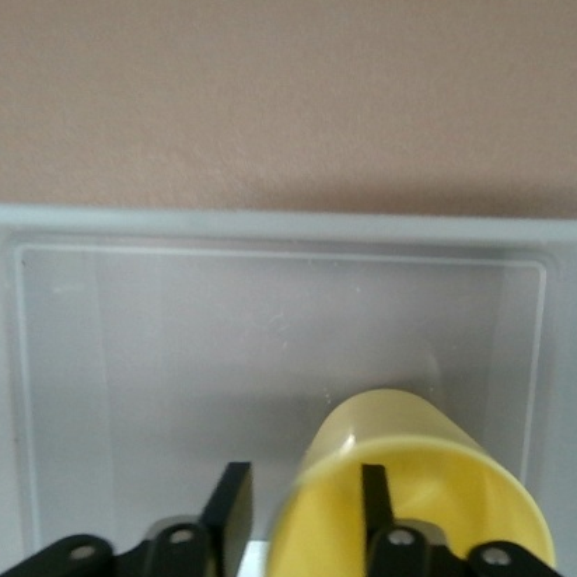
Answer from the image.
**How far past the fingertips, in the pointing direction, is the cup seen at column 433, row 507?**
1.5 inches.

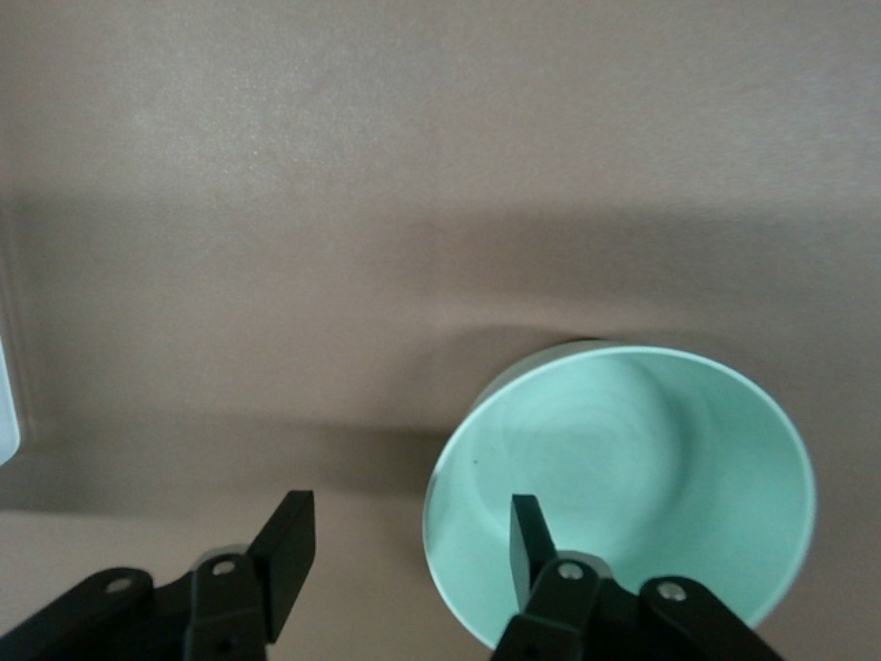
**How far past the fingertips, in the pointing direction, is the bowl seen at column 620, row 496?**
1.9 inches.

